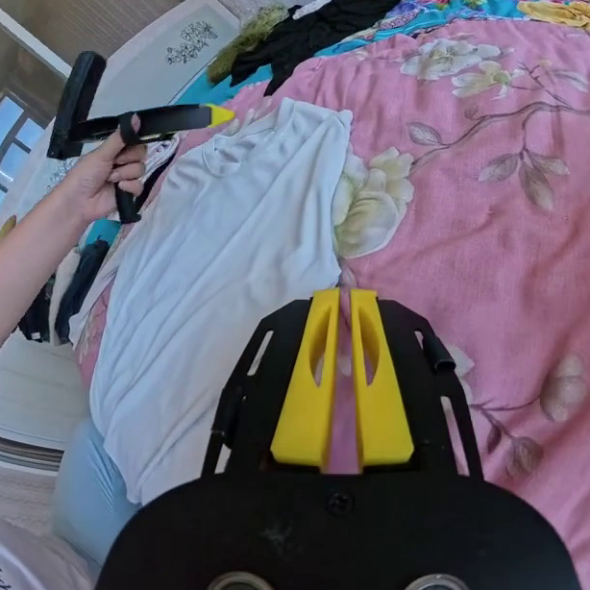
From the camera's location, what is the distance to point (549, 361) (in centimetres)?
11.6

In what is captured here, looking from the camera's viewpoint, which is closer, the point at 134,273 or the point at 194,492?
the point at 194,492

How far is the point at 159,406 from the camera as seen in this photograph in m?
0.329

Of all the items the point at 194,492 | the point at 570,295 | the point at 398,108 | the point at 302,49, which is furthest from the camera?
the point at 302,49

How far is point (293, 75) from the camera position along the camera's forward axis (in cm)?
48.3

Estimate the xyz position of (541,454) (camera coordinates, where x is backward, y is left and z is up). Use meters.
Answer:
(-0.097, -0.138, -0.096)

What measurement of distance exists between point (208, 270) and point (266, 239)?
0.101 metres

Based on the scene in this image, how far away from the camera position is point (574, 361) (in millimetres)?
104

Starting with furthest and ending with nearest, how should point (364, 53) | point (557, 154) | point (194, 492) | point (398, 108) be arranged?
point (364, 53) → point (398, 108) → point (557, 154) → point (194, 492)

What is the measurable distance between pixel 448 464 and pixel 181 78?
6.502 feet

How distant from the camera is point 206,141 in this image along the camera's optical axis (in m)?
0.605

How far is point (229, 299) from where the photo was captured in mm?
310

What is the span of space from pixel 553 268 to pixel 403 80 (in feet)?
1.048

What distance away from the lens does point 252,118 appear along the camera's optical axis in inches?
19.92

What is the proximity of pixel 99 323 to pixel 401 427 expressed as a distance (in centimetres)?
77.5

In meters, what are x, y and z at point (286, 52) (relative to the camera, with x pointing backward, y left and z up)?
(-0.581, 0.050, 0.674)

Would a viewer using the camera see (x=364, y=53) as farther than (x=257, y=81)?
No

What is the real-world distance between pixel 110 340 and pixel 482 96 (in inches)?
28.59

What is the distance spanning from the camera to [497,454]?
11.5 cm

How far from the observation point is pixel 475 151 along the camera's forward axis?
194 mm

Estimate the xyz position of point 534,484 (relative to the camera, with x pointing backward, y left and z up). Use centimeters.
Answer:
(-9.0, -13.0, -11.1)

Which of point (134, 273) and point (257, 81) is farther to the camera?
point (257, 81)

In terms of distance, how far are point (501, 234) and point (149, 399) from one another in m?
0.455
